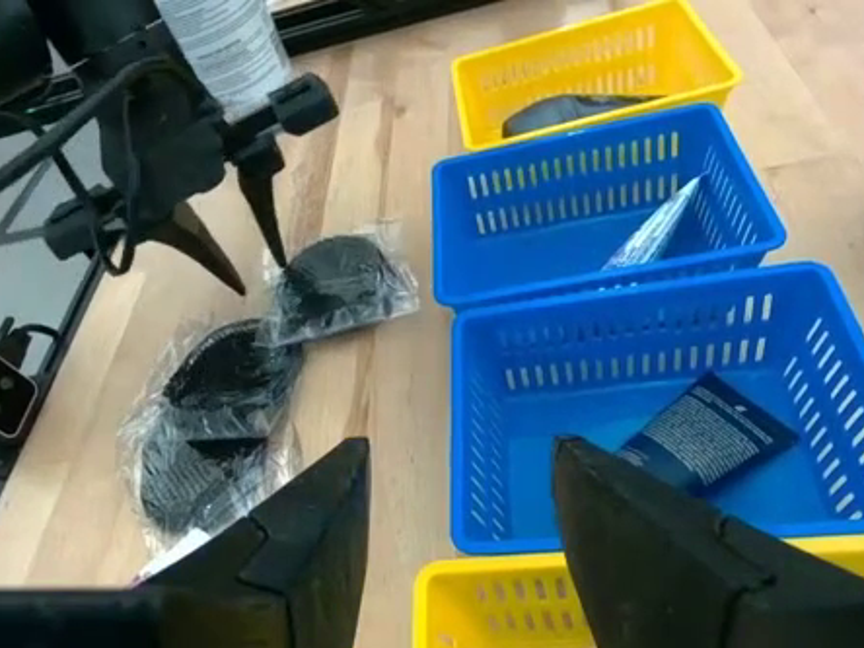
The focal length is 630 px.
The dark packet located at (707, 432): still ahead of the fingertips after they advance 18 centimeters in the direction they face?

No.

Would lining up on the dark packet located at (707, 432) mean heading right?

Yes.

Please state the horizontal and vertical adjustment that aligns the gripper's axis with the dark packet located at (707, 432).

Right 11.9 centimeters, down 6.7 centimeters.

